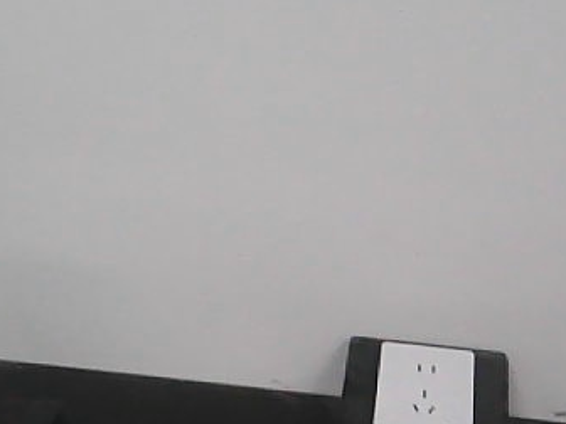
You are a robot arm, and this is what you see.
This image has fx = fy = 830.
depth at the spot at pixel (457,184) (millimetres): 719
depth at the spot at pixel (63,266) (millimetres): 815
depth at the spot at pixel (302,359) (millimetres): 805
depth at the spot at pixel (376,81) (millimetres): 702
depth at the spot at pixel (16,2) (millimetres): 735
depth at the spot at pixel (157,278) (millimetres): 802
the spot at pixel (101,340) distance from viewpoint (millimetres): 837
